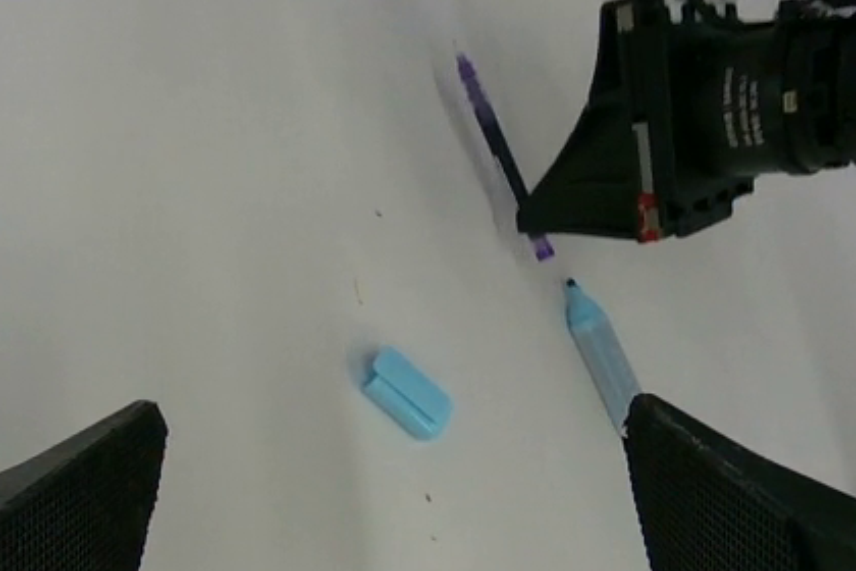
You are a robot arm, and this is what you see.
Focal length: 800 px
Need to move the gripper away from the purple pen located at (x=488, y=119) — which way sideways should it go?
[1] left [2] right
1
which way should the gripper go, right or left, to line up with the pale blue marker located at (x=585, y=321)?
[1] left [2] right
2
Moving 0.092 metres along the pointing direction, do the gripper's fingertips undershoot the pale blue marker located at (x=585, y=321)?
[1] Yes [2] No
1
